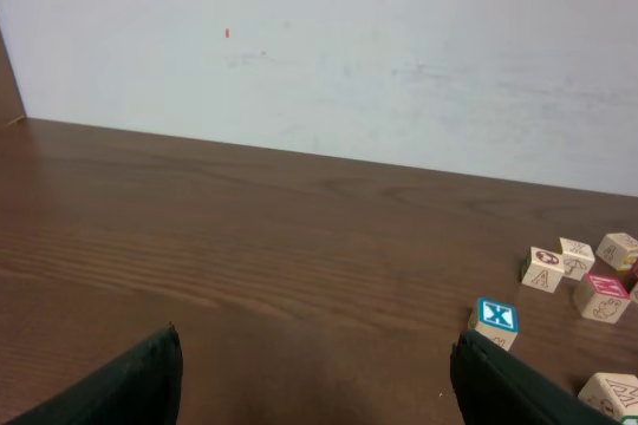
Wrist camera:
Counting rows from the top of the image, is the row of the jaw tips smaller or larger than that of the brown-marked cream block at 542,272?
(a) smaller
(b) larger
b
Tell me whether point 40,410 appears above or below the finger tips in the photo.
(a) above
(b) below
b
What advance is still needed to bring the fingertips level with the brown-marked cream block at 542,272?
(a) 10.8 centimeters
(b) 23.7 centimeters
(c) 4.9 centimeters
b
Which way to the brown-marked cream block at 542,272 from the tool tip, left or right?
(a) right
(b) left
a
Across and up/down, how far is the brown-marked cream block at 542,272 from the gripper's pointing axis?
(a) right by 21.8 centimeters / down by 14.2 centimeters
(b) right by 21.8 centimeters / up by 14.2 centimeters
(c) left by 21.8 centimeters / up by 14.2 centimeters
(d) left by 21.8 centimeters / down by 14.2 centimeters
a
